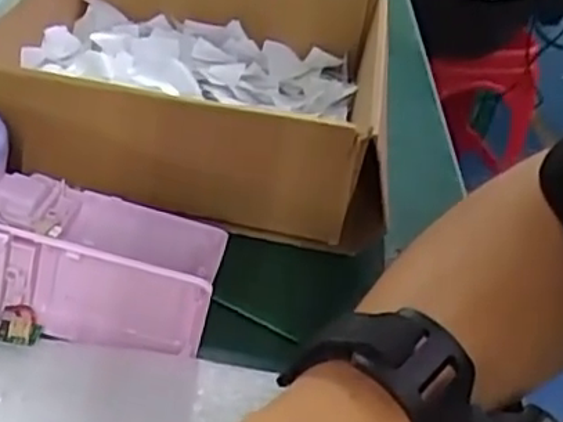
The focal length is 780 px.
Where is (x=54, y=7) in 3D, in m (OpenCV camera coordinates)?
(-0.145, -0.130, 0.486)

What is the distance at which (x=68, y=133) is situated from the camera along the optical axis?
0.38 m

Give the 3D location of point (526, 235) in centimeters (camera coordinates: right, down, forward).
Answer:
(9.7, 1.0, 32.4)

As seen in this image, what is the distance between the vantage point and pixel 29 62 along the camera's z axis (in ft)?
1.48

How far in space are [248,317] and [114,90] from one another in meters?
0.12

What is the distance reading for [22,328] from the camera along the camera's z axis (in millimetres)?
309

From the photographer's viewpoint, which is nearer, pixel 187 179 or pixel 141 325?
pixel 141 325

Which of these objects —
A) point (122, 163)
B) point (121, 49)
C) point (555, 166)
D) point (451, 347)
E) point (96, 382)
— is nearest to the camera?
point (451, 347)

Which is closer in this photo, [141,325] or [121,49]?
[141,325]

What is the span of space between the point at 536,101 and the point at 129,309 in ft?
4.30

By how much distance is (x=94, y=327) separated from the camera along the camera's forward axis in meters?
0.33

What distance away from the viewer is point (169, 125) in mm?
371

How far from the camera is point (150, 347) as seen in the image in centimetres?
32.5

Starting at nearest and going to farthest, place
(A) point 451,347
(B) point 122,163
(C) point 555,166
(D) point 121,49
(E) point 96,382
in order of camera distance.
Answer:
(A) point 451,347, (E) point 96,382, (C) point 555,166, (B) point 122,163, (D) point 121,49

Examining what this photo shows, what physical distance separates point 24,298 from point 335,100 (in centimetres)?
24.8

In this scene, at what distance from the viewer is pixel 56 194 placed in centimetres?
37.1

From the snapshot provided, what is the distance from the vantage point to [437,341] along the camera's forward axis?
10.83 inches

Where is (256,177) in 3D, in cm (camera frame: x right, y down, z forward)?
(-1.3, -1.7, 38.9)

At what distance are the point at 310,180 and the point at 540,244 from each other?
11.2 centimetres

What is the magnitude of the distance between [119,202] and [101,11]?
20.4 centimetres

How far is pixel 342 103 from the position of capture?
0.49 meters

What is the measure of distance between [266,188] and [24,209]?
11.9cm

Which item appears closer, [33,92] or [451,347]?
[451,347]
